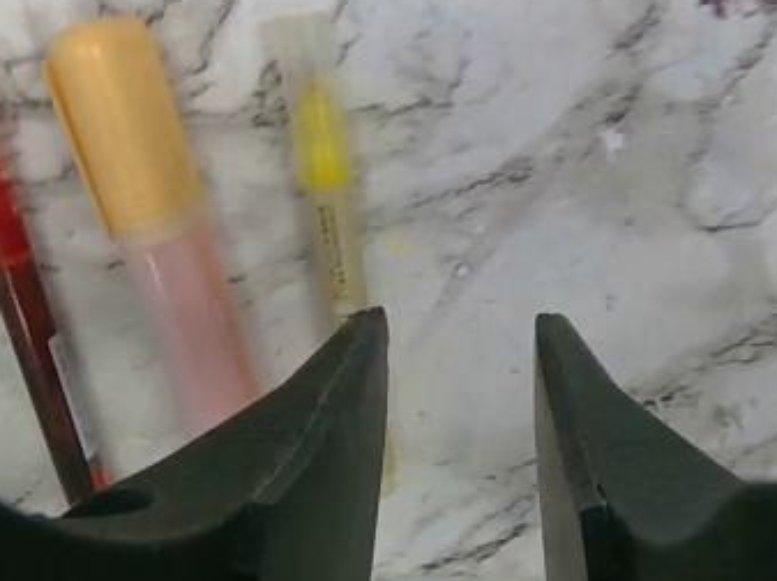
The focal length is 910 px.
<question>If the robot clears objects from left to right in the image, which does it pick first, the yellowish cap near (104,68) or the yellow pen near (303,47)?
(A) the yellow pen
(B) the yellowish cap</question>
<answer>B</answer>
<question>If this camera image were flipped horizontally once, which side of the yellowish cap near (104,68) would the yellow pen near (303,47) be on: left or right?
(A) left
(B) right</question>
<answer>A</answer>
